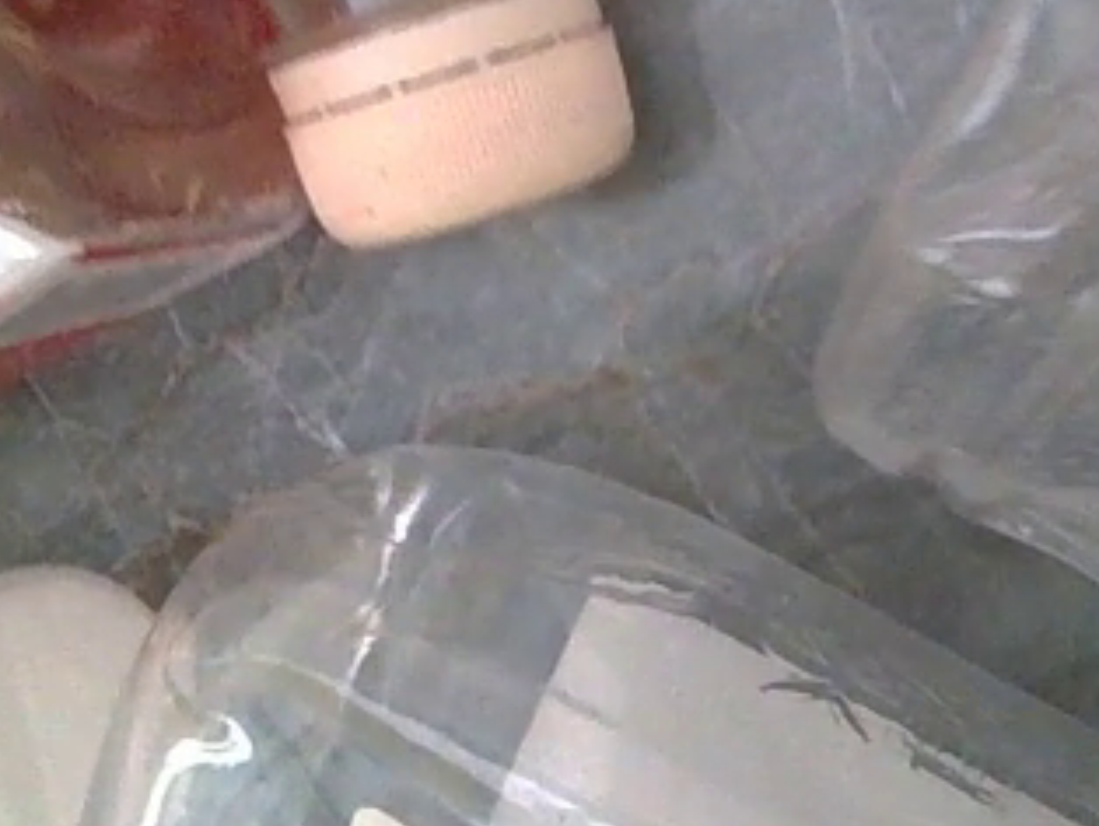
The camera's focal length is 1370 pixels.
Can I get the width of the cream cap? 1.8 cm
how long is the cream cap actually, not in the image 3.1 cm
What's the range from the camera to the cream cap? 11.9 cm
